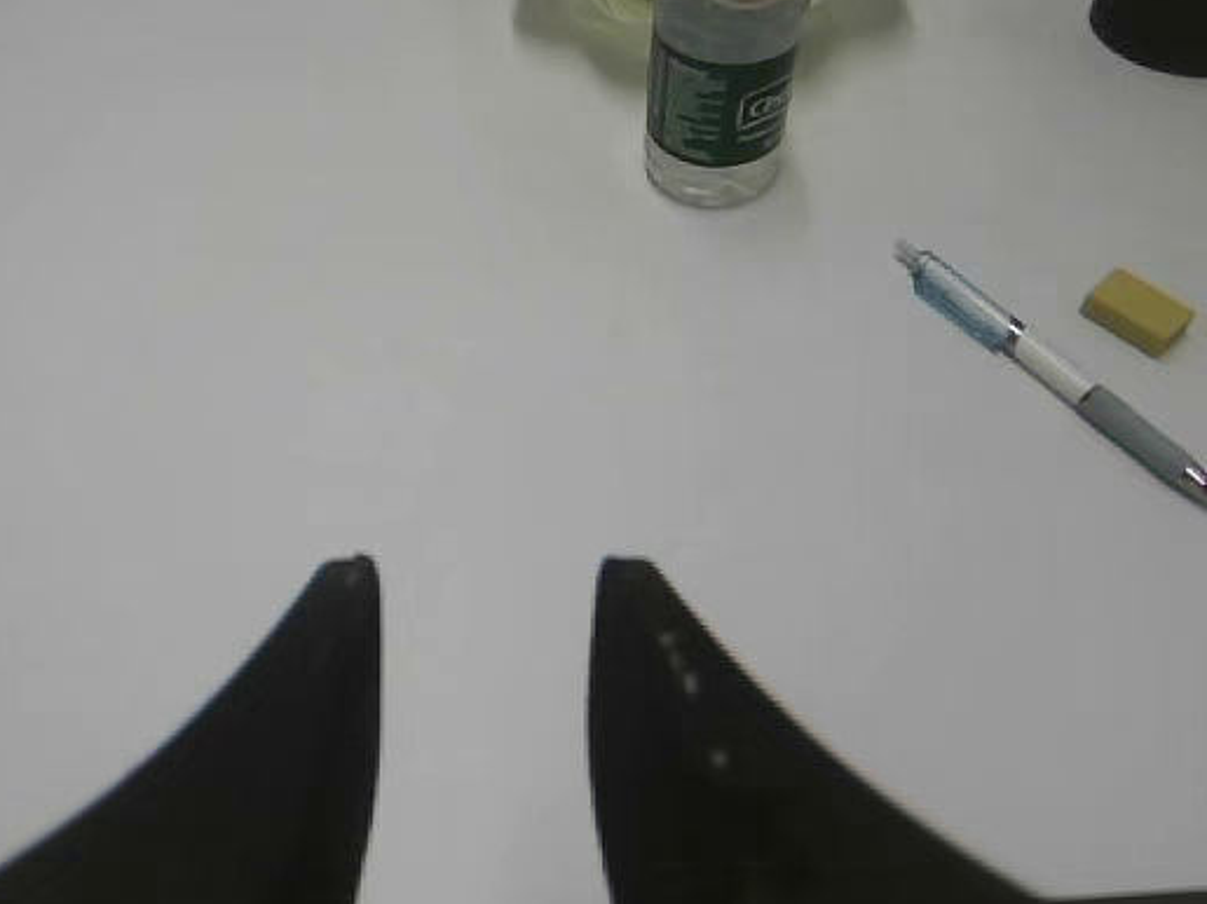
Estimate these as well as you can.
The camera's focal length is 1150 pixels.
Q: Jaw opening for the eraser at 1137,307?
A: I'd say 24 millimeters.
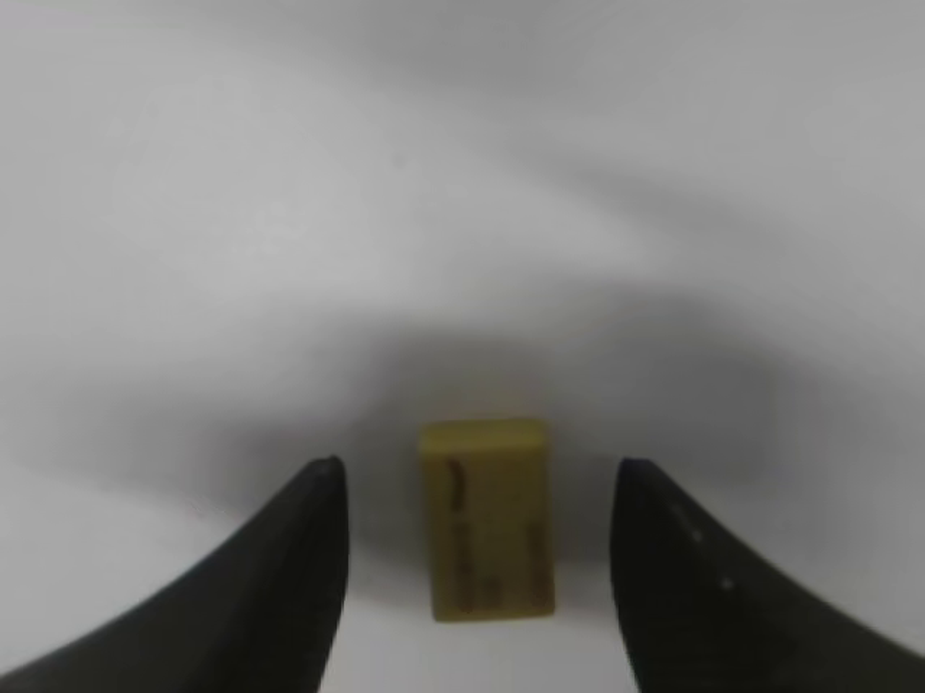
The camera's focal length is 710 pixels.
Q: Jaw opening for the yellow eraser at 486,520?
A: I'd say 20 millimeters.
